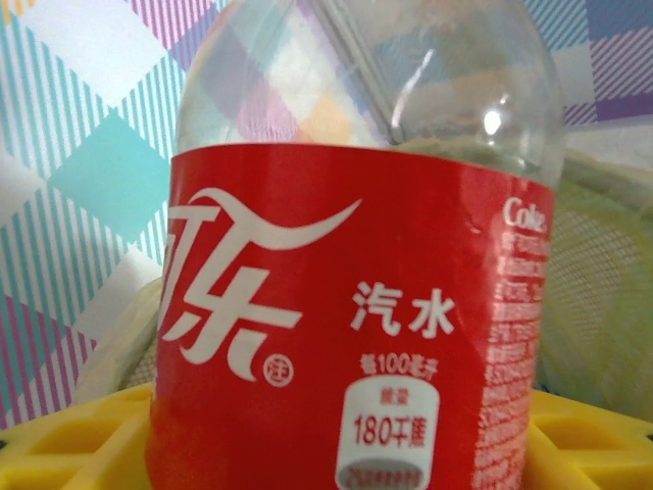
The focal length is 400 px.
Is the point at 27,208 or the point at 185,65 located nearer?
the point at 27,208

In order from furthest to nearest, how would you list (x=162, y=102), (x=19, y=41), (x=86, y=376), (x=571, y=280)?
(x=162, y=102) → (x=19, y=41) → (x=86, y=376) → (x=571, y=280)

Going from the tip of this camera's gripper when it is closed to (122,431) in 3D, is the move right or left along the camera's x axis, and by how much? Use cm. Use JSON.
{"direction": "left", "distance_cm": 3.4}

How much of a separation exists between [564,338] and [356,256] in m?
0.209

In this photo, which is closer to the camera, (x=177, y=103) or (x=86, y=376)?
(x=86, y=376)

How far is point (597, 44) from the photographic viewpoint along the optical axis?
48.1 centimetres

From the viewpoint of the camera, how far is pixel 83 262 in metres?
0.342

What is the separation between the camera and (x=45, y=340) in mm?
322

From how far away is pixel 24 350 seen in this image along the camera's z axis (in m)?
0.312

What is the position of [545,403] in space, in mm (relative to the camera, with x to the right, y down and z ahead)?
(42, 29, 74)

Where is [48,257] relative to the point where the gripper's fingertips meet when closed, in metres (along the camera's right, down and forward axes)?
(-0.222, -0.026, 0.230)

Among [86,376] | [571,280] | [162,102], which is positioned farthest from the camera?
[162,102]

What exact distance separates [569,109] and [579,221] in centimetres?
51.7

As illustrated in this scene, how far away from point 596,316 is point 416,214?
0.171 meters

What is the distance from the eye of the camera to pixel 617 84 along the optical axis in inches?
20.00

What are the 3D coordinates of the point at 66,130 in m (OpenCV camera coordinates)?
(-0.211, -0.097, 0.330)

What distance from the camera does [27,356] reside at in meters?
0.313

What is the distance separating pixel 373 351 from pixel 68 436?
0.192ft

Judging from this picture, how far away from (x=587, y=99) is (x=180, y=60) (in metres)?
0.524

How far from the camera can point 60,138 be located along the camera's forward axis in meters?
0.327

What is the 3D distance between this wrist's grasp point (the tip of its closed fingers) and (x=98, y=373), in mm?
170

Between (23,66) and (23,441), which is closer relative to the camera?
(23,441)

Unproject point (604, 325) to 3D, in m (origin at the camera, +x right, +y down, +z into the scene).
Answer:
(0.125, 0.035, 0.175)

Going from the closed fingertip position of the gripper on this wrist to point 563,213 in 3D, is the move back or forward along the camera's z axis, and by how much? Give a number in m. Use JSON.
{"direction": "forward", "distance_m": 0.060}

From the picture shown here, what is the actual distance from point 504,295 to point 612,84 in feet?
2.013

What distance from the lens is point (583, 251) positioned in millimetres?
158

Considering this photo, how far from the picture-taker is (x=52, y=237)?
1.065ft
